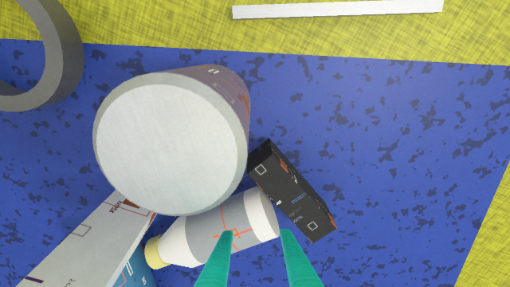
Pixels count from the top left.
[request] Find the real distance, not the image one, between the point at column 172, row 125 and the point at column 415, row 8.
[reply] 0.20m.
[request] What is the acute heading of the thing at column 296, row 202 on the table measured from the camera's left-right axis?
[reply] 50 degrees.
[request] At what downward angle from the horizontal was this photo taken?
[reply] 70 degrees.
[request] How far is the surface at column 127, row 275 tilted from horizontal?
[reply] 60 degrees.
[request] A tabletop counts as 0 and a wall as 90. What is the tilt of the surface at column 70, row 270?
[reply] 90 degrees.
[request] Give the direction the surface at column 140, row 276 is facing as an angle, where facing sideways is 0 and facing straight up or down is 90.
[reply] 10 degrees.
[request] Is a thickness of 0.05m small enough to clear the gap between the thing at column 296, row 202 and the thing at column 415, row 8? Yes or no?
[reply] Yes.
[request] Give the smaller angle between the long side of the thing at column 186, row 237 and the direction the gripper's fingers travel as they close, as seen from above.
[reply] 23 degrees.
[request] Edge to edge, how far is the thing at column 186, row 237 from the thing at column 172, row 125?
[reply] 0.05m.
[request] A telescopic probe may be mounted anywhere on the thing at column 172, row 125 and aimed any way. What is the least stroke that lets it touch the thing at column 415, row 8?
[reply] 0.04m.
